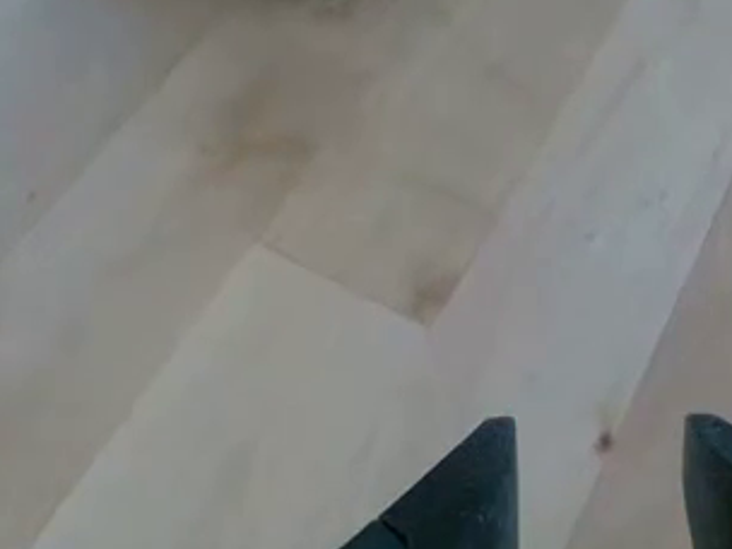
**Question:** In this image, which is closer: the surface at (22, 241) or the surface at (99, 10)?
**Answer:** the surface at (22, 241)

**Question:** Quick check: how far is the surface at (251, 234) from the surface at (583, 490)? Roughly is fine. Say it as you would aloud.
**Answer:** four inches

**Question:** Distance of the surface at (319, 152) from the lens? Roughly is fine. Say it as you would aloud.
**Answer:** eight inches

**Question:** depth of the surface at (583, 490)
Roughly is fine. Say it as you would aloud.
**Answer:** six inches

